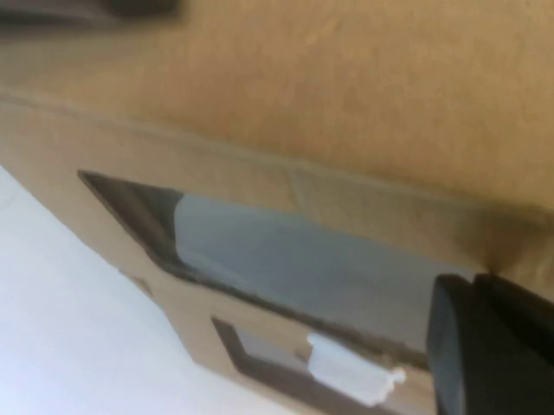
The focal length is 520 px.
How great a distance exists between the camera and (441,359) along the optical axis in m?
0.11

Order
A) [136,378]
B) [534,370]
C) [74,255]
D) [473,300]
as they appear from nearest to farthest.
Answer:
[534,370] < [473,300] < [136,378] < [74,255]

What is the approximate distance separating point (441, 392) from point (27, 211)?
20.46 inches

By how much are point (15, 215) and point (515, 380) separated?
555mm

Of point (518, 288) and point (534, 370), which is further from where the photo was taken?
point (518, 288)

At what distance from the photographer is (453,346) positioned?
3.80 inches

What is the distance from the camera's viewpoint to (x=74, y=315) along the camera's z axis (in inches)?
17.83

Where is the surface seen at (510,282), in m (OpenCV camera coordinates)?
(0.049, 0.014, 0.107)

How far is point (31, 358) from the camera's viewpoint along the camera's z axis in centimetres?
43.9

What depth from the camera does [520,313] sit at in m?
0.10

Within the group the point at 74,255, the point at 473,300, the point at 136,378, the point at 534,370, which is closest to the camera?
the point at 534,370

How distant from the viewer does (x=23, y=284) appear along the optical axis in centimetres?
48.6

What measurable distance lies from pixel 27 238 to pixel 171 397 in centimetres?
23.9

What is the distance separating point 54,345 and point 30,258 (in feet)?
0.34

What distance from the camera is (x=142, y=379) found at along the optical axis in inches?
15.90

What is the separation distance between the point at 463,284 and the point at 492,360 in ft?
0.10

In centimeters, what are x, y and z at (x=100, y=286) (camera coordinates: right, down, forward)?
(-14.9, 6.5, 46.4)

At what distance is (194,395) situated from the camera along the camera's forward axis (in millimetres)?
383

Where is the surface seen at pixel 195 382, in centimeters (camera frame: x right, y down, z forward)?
(-5.5, 12.5, 38.8)

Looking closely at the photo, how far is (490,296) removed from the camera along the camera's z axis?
10.1 centimetres

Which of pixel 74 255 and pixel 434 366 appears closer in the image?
pixel 434 366

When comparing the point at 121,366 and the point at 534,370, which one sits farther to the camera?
the point at 121,366

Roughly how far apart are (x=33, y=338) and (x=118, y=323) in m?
0.08
